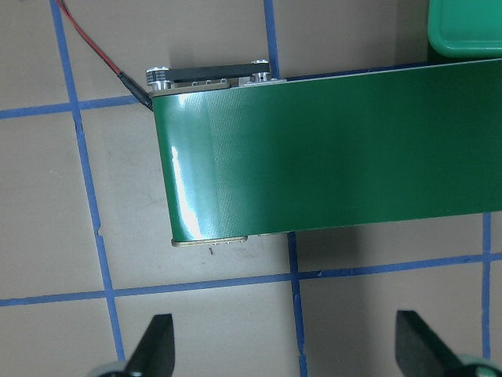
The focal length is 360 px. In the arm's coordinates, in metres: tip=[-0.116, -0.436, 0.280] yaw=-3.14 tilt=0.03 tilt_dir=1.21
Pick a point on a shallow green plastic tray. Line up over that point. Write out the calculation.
Shallow green plastic tray: pixel (464, 27)
Spot straight below the gripper: (269, 216)
Offset right in the image ≈ 0.222 m
Offset up in the image ≈ 0.197 m
Image right, in the arm's axes = (cos(yaw), sin(yaw)) = (cos(-3.14), sin(-3.14)) = (-1.000, -0.002)
Image up, in the arm's axes = (-sin(yaw), cos(yaw)) = (0.002, -1.000)
Move = offset right × image right + offset up × image up = 0.222 × (-1.000, -0.002) + 0.197 × (0.002, -1.000) = (-0.222, -0.197) m
Target = tip + move = (-0.116, -0.436) + (-0.222, -0.197) = (-0.338, -0.633) m
Distance to move = √((-0.222)² + (-0.197)²) = 0.297 m
Lined up before moving (within 0.02 m)? 0.297 ≥ 0.02, so no
